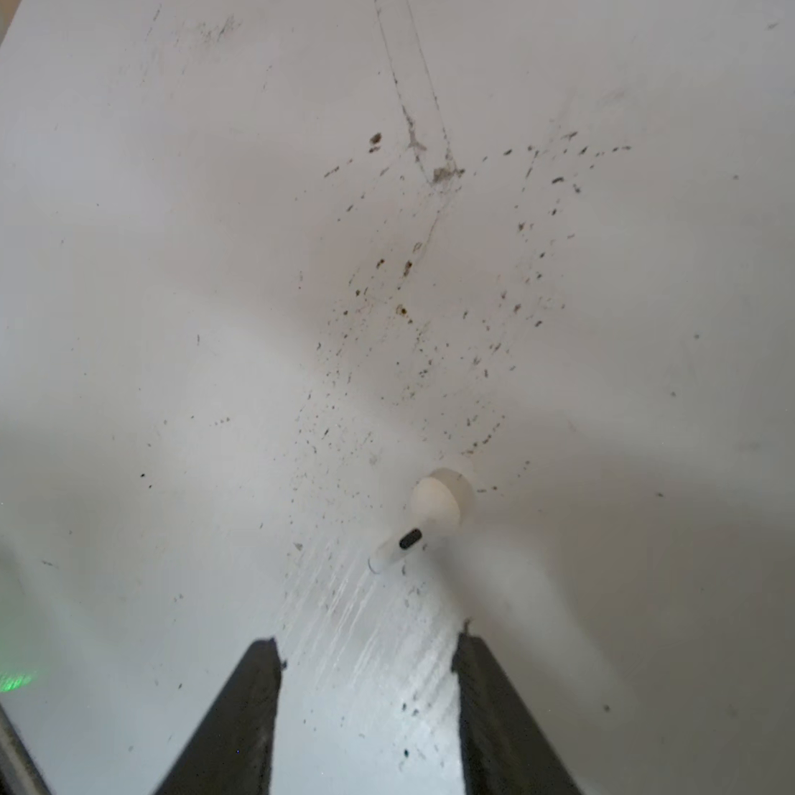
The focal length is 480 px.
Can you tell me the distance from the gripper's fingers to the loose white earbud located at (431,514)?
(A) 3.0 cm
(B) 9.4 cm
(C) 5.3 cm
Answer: (C) 5.3 cm
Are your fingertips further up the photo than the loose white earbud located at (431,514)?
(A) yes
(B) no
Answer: (B) no
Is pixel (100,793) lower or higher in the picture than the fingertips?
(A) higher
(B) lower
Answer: (B) lower
